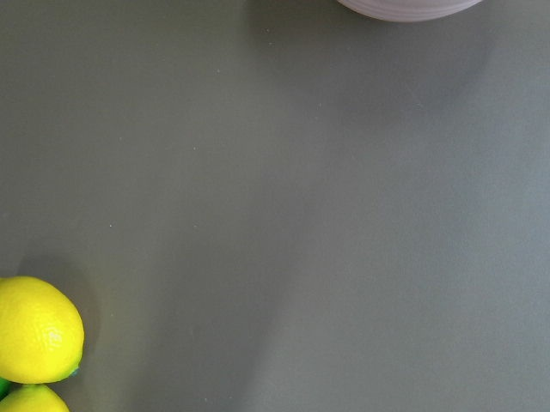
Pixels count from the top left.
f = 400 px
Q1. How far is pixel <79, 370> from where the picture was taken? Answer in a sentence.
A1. The estimated depth of pixel <79, 370> from the camera is 12.8 inches.

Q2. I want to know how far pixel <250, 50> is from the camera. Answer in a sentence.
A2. Pixel <250, 50> is at a depth of 13.0 inches.

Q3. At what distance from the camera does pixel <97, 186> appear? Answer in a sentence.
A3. The photo places pixel <97, 186> at a depth of 13.1 inches.

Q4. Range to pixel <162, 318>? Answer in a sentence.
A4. The camera depth at pixel <162, 318> is 12.7 inches.

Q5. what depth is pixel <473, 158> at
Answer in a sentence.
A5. The camera is separated from pixel <473, 158> by 12.3 inches.

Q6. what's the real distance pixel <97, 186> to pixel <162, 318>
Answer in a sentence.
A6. The distance from pixel <97, 186> to pixel <162, 318> is 4.8 inches.

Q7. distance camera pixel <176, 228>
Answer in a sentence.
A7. The range from the camera to pixel <176, 228> is 12.9 inches.

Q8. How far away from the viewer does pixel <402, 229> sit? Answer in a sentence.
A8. Pixel <402, 229> sits 12.3 inches from the camera.

